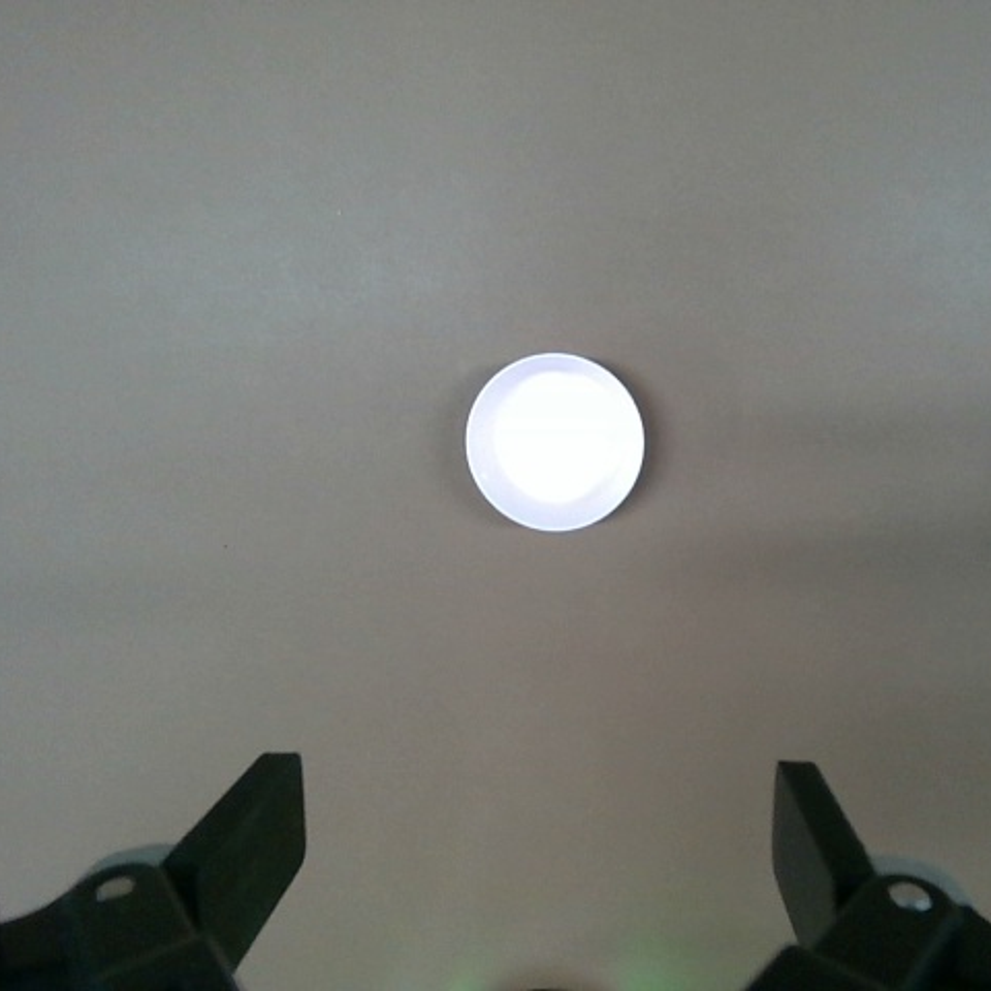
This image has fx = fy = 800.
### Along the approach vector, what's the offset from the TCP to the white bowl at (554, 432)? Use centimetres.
41.6 cm.

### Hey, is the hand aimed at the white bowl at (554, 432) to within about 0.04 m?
Nope.

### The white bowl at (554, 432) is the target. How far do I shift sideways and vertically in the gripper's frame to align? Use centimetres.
Left: 1.6 cm, up: 7.7 cm.

